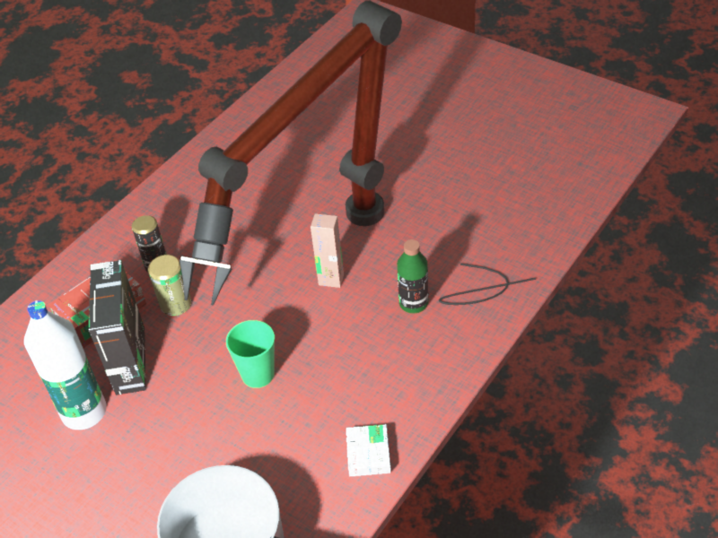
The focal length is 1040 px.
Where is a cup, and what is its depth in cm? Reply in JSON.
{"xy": [252, 345], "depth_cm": 201.4}
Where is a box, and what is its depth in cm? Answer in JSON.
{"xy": [117, 327], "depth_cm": 187.0}
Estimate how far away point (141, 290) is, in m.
2.13
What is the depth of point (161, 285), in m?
2.07
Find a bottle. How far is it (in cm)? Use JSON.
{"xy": [64, 368], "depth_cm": 183.1}
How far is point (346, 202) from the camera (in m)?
2.28
